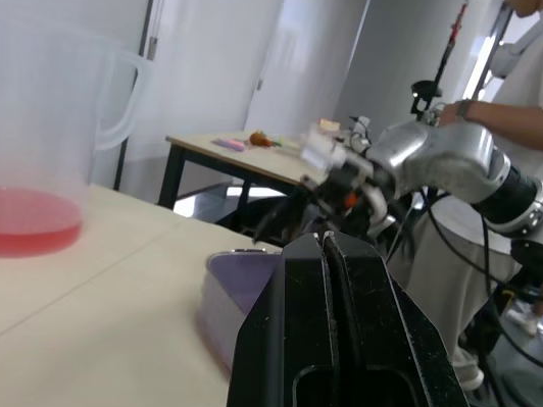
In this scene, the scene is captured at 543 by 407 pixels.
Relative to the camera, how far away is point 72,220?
0.519 metres

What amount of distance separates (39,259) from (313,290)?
0.493 metres

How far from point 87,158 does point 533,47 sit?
94.7 cm

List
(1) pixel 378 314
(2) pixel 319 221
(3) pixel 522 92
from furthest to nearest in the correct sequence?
(3) pixel 522 92, (2) pixel 319 221, (1) pixel 378 314

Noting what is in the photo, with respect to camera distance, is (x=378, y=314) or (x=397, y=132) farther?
(x=397, y=132)

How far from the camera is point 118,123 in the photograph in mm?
541

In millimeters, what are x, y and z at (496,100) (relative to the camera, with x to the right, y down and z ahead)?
(529, -242, 926)

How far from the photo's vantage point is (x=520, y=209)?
36.2 cm

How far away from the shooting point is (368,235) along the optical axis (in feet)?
1.150

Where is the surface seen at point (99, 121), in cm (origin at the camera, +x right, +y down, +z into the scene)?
(-22.1, -10.5, 52.4)

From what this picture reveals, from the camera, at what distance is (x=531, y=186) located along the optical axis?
0.361 meters

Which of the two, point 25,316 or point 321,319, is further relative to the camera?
point 25,316

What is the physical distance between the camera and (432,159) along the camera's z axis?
371 millimetres

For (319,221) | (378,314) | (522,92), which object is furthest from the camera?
(522,92)

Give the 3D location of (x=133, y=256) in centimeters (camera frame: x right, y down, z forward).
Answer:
(-18.2, 7.1, 53.4)

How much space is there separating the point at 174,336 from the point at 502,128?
817 millimetres

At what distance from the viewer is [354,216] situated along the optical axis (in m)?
0.347

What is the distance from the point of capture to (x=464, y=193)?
14.62 inches

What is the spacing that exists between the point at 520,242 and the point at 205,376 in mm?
319

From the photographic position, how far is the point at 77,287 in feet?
1.431

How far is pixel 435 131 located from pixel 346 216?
133 mm

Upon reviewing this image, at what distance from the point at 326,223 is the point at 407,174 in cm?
10.2

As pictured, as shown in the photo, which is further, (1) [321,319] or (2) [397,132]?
(2) [397,132]
